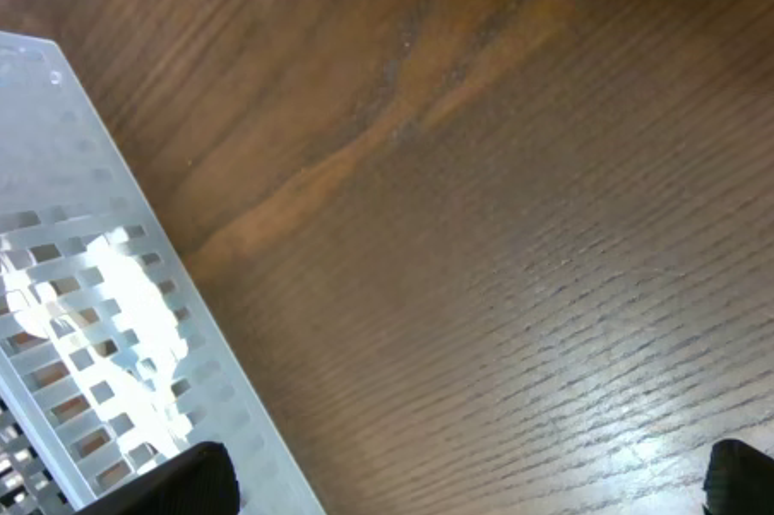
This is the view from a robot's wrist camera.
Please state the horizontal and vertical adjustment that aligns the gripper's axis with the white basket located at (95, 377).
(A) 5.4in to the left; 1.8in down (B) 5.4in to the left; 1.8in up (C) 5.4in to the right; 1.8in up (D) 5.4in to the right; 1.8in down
A
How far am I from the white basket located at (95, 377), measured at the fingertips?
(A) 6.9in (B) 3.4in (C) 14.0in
A
